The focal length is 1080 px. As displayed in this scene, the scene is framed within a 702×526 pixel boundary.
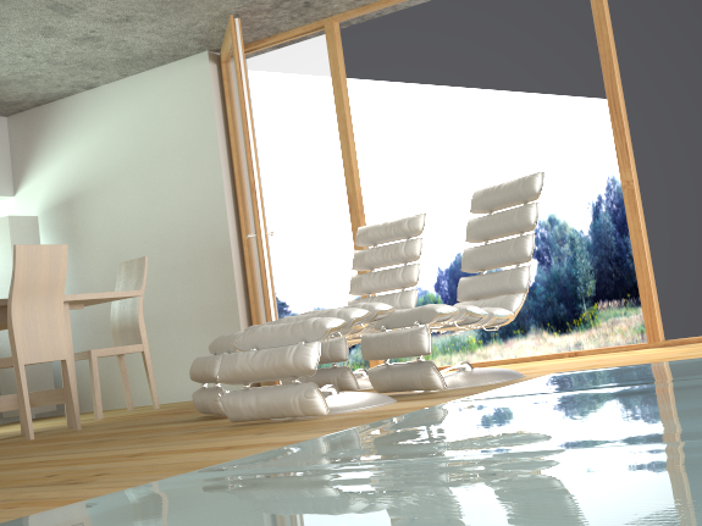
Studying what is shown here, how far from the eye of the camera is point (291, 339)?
4466mm

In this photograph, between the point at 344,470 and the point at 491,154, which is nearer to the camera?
the point at 344,470

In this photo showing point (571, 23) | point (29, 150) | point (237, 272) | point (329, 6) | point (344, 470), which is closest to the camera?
point (344, 470)

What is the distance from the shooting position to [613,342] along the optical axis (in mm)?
6241

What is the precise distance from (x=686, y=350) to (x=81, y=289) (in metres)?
4.86

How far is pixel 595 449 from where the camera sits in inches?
89.8

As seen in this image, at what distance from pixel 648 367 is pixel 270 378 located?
1576mm

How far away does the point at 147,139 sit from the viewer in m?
8.05

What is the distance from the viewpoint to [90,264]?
330 inches

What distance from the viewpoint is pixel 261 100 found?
24.1 m

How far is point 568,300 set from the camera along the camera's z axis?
6.39 meters

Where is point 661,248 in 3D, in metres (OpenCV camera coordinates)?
(1.75, -0.08, 6.07)

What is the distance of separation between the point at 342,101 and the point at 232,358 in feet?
10.2

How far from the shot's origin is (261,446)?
11.4 feet

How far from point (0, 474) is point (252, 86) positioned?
68.0 feet

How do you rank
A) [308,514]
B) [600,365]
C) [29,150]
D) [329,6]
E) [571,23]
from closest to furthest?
[308,514]
[600,365]
[571,23]
[329,6]
[29,150]

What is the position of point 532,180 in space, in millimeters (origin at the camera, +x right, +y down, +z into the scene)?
(890, -406, 5254)

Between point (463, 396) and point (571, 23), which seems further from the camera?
point (571, 23)

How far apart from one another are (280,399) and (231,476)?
1595mm

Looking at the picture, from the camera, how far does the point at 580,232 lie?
6.33 m

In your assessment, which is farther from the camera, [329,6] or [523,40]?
[329,6]

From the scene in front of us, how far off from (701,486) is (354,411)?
2780 mm

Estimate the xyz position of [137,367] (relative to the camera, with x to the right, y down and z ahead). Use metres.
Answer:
(-1.58, 0.77, 8.13)
